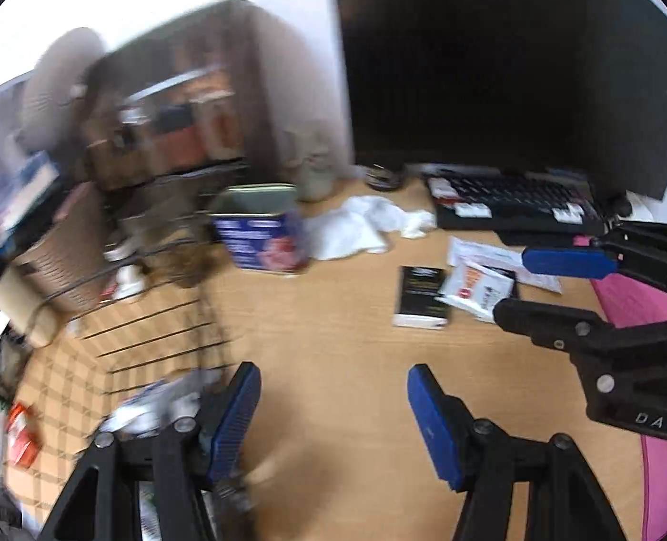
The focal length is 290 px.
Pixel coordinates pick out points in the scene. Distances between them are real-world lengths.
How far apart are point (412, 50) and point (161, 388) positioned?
0.351m

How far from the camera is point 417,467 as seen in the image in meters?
0.176

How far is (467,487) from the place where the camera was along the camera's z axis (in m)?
0.054

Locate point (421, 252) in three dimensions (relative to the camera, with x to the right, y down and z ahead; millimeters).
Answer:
(103, -21, 332)

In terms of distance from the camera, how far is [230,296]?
0.316 meters

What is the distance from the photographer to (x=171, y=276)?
313 millimetres

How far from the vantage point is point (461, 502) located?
150 millimetres

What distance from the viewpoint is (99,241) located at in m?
0.320

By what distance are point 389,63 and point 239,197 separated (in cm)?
21.2

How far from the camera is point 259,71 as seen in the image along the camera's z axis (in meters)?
0.331

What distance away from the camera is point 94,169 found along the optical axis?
28.5cm

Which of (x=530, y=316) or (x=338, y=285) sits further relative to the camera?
(x=338, y=285)

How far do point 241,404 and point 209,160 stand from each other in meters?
0.296

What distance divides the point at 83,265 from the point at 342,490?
1.344ft

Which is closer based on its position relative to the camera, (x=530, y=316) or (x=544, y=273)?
(x=530, y=316)

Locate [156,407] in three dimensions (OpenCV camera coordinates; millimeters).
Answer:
(-118, 89, 152)

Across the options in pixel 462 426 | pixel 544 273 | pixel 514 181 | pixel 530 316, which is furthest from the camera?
pixel 514 181

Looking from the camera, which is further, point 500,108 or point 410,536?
point 500,108

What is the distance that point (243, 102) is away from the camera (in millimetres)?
284

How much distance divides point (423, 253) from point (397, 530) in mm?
284

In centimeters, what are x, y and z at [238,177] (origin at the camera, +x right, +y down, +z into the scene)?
(-11.0, -11.0, 31.8)

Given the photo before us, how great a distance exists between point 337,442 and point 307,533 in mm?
80

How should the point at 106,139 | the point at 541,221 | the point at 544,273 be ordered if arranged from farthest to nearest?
1. the point at 541,221
2. the point at 106,139
3. the point at 544,273
